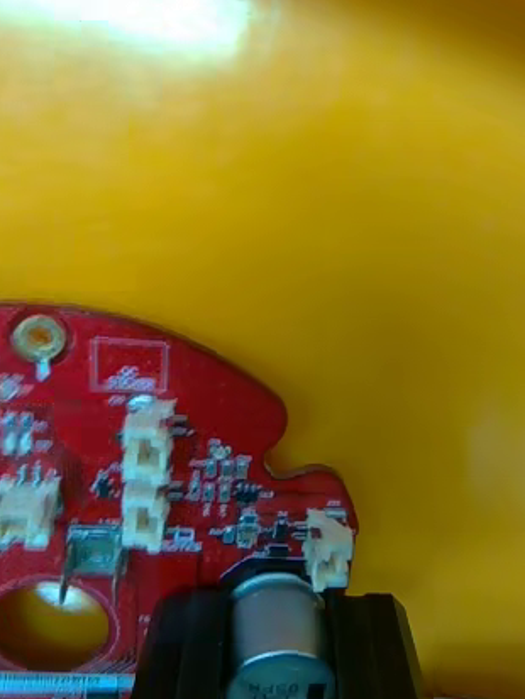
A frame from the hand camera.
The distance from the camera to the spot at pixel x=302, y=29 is 8.8 cm.
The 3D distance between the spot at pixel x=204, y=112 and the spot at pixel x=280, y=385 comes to 4.2 cm.
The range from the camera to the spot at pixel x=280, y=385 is 10.4 cm.
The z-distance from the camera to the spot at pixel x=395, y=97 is 9.0 cm.
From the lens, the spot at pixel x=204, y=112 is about 9.1 cm away.
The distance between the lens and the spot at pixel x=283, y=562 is 10.6 cm.
